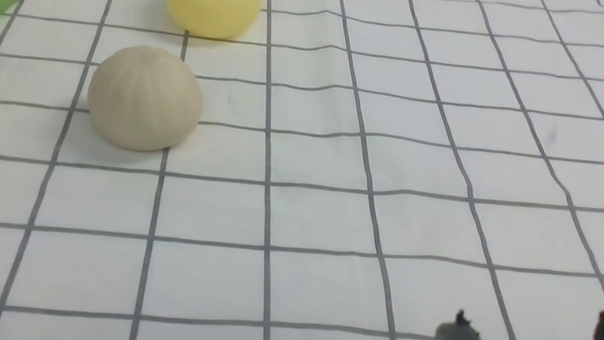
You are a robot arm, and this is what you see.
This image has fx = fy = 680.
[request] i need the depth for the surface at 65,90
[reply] 34.6 centimetres
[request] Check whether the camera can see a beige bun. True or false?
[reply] true
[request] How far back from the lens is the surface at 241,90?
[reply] 37.0 centimetres
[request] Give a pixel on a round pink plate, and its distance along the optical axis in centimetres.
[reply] not found
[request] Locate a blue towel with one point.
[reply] not in this picture
